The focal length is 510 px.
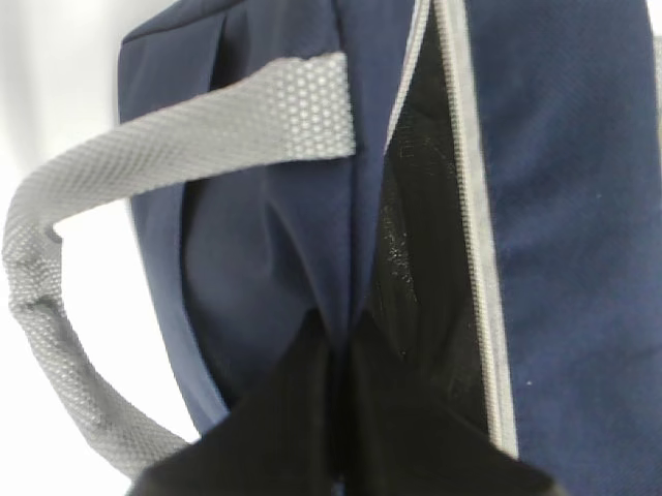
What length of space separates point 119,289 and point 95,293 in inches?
0.51

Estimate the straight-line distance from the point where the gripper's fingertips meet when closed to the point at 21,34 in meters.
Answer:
0.270

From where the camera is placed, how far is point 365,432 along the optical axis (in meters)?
0.072

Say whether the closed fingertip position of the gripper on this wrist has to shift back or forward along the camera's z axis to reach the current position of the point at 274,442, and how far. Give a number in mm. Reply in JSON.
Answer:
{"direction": "back", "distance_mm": 55}

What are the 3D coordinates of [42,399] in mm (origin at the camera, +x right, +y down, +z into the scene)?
(-167, 97, 297)

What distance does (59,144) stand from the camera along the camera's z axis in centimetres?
28.8

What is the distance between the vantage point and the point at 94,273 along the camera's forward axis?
301 millimetres

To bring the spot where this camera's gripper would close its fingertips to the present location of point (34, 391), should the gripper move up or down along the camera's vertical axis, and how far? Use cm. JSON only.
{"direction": "down", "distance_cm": 6.0}

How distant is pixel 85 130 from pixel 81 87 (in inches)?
0.95

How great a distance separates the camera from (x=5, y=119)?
0.914 ft

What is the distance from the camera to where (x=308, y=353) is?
9.4 cm

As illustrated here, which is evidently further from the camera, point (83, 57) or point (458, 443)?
point (83, 57)

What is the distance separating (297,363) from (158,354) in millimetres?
253

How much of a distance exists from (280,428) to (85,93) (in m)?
0.277

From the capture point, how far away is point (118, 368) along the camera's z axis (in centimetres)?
31.0

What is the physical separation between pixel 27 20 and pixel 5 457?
0.246 metres

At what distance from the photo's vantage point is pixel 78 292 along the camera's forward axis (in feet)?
0.980

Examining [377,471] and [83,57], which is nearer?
[377,471]

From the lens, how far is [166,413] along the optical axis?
0.322 m

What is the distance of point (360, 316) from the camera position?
11.1 cm

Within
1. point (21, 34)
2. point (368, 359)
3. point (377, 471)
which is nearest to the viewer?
point (377, 471)

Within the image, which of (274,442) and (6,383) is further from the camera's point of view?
(6,383)

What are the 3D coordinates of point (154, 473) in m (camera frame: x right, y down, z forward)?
(-0.020, 0.027, 0.057)

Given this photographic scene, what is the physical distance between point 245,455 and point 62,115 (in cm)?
28.1

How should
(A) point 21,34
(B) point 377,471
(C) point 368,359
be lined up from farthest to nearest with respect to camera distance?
(A) point 21,34 → (C) point 368,359 → (B) point 377,471

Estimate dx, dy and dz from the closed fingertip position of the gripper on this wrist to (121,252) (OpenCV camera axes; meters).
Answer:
(-0.127, -0.019, 0.184)

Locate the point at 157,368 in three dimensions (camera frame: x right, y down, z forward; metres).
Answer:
(-0.108, 0.085, 0.318)
